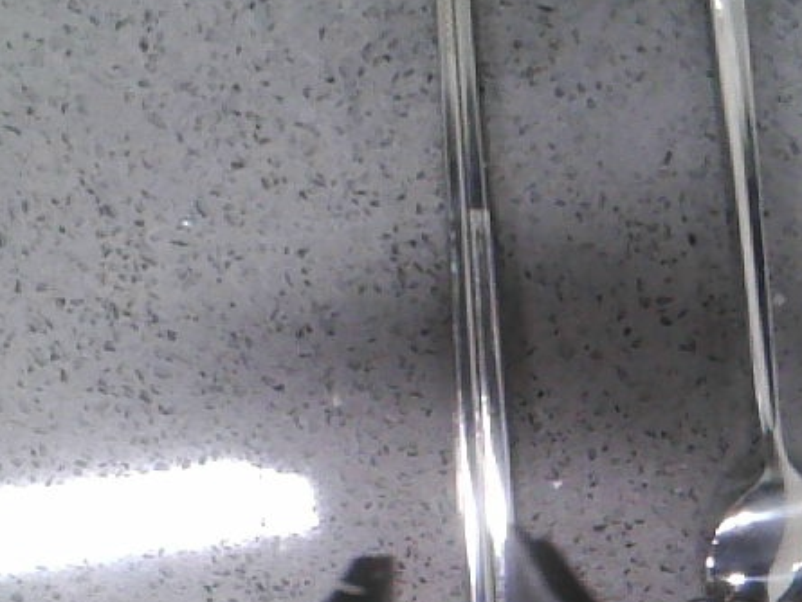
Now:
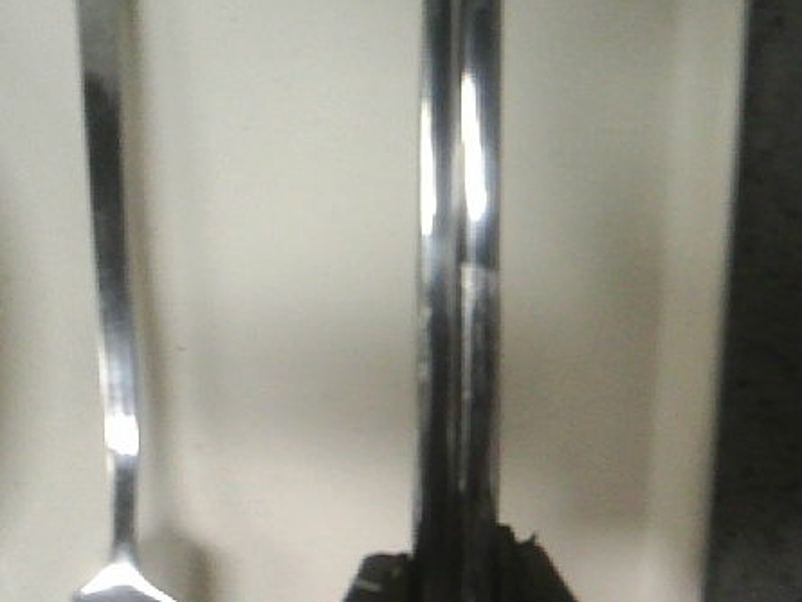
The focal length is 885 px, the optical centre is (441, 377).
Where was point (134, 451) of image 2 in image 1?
out of view
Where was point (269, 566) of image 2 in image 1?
out of view
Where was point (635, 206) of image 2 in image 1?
out of view
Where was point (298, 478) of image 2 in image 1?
out of view
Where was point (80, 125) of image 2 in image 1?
out of view
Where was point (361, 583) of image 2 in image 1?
on the gripper
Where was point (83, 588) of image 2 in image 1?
out of view
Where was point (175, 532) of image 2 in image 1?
out of view
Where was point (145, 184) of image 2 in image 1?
out of view
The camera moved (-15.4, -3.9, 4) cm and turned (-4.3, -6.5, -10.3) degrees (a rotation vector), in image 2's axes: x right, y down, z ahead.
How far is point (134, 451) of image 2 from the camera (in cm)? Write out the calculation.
In image 1: out of view, so can't triangulate
Depth ≈ 18.3 cm
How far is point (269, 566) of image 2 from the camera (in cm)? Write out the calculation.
In image 1: out of view, so can't triangulate
Depth ≈ 18.7 cm
